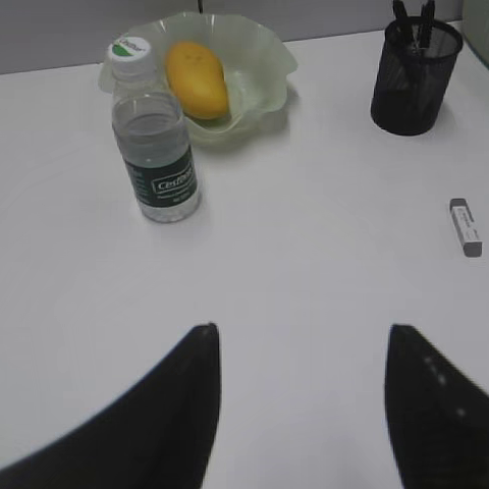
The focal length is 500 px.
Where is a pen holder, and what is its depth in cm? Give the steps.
Pixel: (415, 73)
Edge pixels: (378, 70), (448, 83)
Span in the image = sqrt((448 - 378)^2 + (83 - 70)^2) = 71 px
True span ≈ 7.5 cm
Depth = focal length * true span / span in the image = 500 * 7.5 / 71 = 52.8 cm
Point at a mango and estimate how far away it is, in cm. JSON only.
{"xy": [195, 71], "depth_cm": 54.9}
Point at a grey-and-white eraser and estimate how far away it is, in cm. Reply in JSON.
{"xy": [462, 216], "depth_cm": 48.6}
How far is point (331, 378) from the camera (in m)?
0.388
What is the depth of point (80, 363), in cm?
38.9
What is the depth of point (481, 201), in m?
0.513
